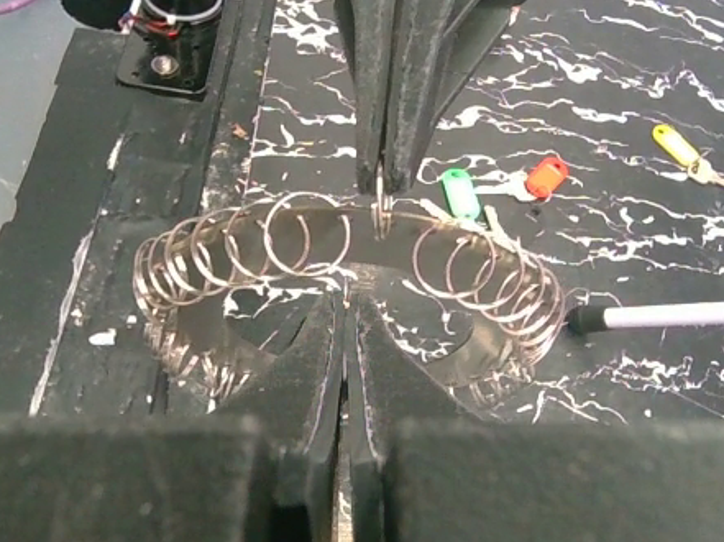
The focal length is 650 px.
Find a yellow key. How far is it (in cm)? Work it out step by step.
Pixel: (669, 138)
Edge pixels: (656, 126), (693, 163)
Apparent size = √((693 - 656)² + (163 - 126)²) = 52 px
Actual size ≈ 4.6 cm
Depth = focal length · actual size / apparent size = 650 · 4.6 / 52 = 57.5 cm
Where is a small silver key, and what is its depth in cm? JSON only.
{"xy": [701, 171], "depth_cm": 56.7}
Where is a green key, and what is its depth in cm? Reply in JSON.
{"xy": [457, 183], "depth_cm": 50.3}
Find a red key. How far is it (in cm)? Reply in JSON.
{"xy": [552, 171], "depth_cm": 52.9}
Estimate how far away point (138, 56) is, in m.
0.51
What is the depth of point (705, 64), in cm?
65.4
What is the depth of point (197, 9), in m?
0.52
